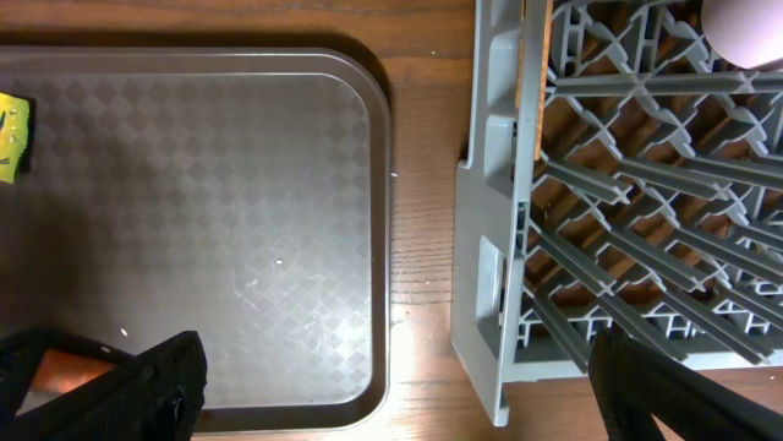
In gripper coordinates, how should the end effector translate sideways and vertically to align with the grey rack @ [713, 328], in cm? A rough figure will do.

Right: 23 cm / down: 11 cm

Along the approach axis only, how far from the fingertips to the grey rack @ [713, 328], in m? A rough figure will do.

0.15 m

